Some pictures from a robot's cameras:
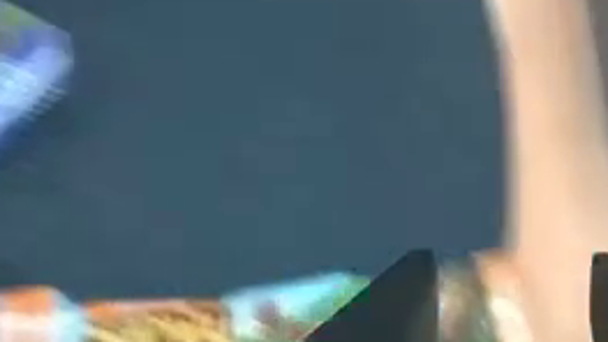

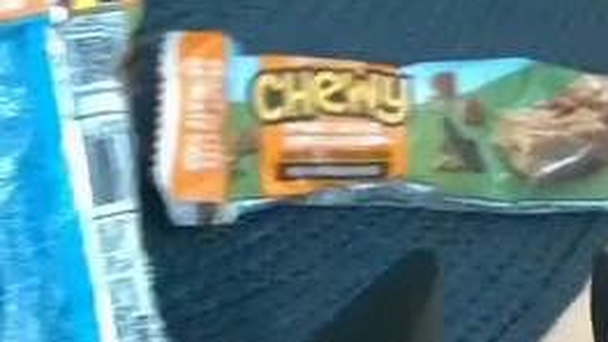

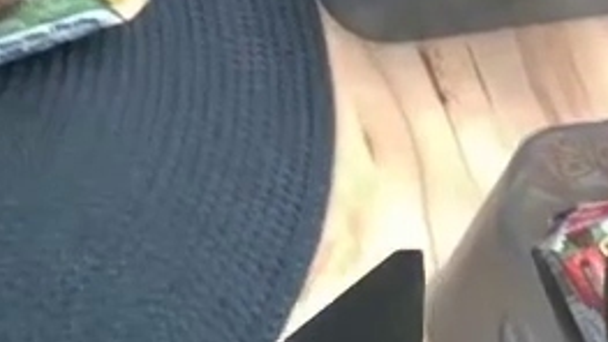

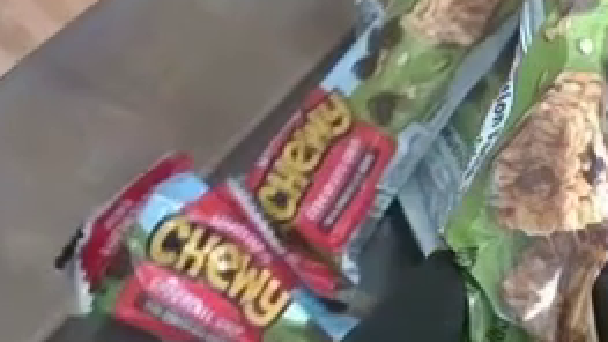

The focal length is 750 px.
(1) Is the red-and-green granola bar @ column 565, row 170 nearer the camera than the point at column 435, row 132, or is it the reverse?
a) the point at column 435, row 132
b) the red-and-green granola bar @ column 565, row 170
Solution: b
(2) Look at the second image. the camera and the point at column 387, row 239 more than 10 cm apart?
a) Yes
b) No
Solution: a
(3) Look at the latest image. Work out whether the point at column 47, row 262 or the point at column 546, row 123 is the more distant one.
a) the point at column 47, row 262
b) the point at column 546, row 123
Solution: a
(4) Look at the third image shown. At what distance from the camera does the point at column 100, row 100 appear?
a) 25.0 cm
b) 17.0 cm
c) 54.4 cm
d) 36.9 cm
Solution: a
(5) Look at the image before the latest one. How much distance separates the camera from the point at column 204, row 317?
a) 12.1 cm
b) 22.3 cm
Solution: b
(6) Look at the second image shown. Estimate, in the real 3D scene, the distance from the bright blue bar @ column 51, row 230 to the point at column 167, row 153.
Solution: 2.5 cm
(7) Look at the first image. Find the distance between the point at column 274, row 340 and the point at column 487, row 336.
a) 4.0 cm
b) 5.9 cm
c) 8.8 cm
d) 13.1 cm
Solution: b
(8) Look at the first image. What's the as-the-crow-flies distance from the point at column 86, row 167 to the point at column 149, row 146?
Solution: 1.6 cm
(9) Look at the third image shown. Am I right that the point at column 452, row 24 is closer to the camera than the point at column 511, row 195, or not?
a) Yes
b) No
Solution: b
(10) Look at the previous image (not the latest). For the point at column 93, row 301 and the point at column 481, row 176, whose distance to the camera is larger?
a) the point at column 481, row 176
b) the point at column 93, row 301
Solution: a
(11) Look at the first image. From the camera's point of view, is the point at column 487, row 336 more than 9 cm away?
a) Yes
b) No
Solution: a
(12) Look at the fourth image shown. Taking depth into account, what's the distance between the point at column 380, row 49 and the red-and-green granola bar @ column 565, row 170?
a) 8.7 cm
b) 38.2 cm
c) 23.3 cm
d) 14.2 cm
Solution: a
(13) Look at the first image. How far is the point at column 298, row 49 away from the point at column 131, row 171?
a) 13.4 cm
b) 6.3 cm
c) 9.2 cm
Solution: b
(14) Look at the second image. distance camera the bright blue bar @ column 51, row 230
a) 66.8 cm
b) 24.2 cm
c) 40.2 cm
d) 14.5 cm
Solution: d
